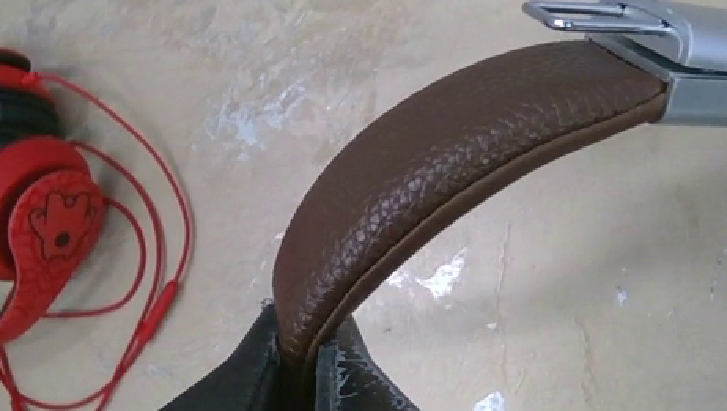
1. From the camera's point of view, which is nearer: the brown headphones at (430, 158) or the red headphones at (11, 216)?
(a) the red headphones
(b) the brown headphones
(b) the brown headphones
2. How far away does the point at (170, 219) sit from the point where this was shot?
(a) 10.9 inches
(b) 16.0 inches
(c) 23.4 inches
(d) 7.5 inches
(b) 16.0 inches
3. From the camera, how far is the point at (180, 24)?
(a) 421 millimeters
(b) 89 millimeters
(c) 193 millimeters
(a) 421 millimeters
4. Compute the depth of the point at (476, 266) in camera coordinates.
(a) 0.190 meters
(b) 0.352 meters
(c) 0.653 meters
(b) 0.352 meters
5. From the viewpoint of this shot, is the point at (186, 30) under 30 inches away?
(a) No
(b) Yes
(b) Yes
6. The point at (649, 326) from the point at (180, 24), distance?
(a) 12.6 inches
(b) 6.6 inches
(a) 12.6 inches
